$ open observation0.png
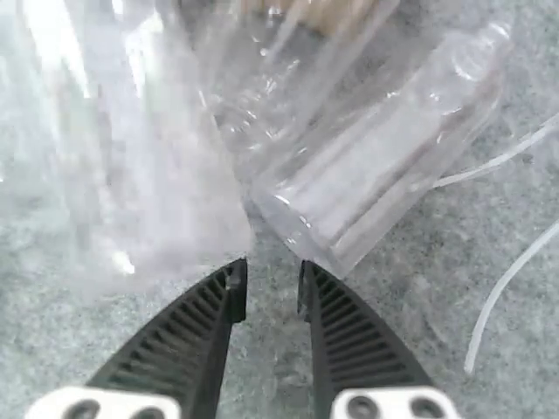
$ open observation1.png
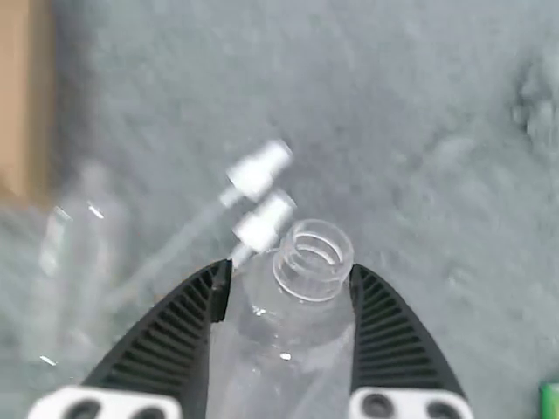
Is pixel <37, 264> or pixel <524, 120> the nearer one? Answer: Pixel <37, 264>, by the look of it.
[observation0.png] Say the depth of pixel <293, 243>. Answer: About 14.9cm from the camera.
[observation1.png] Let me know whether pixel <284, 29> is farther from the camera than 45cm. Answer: no
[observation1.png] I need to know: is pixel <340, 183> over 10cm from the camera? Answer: yes
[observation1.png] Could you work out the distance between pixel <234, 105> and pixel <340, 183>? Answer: approx 9.7cm
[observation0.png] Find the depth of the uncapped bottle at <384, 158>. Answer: Close to 15.9cm.
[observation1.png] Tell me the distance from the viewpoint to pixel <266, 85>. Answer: Its depth is about 29.4cm.
